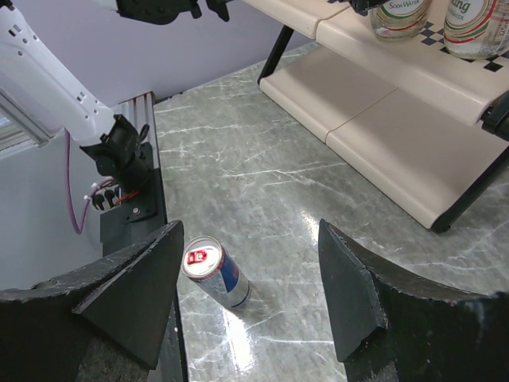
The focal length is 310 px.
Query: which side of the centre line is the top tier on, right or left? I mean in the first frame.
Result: right
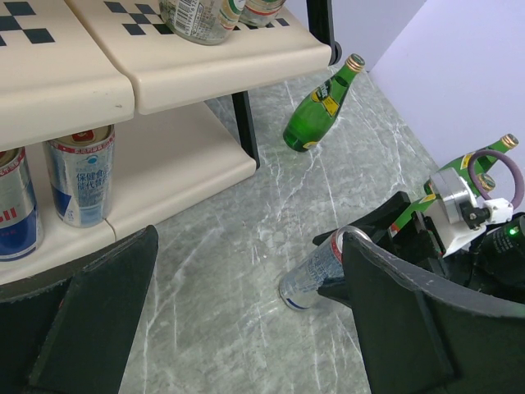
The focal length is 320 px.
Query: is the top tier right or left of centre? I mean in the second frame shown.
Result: left
